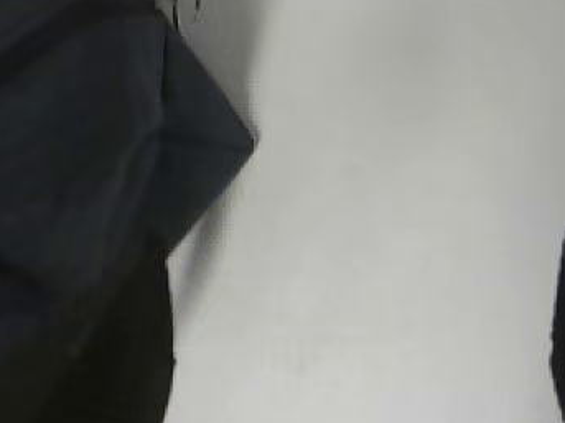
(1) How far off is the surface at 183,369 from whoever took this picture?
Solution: 40.2 centimeters
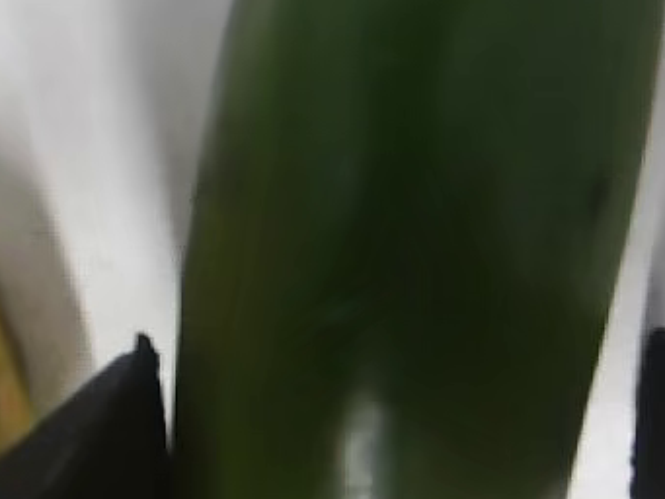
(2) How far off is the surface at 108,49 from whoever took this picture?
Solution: 12.1 centimeters
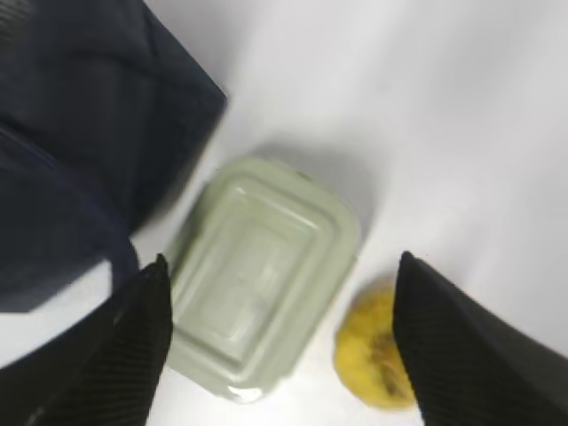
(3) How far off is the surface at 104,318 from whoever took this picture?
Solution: 8.7 centimeters
